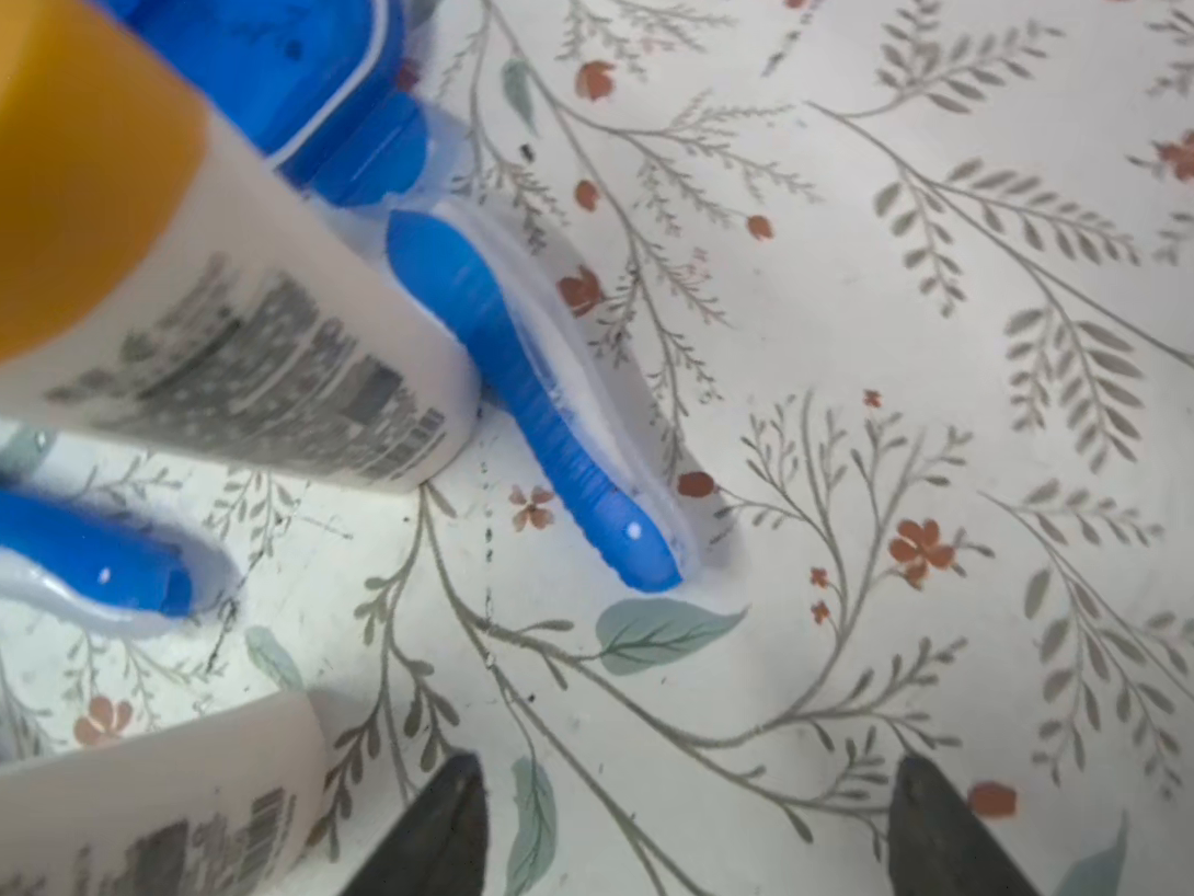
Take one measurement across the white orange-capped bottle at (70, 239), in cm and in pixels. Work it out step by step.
Real size ≈ 4.1 cm
Edges: (27, 420), (122, 28)
Size in pixels = √((122 - 27)² + (420 - 28)²) = 403 px
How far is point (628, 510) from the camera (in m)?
0.154
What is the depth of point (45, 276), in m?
0.068
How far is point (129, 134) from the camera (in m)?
0.070
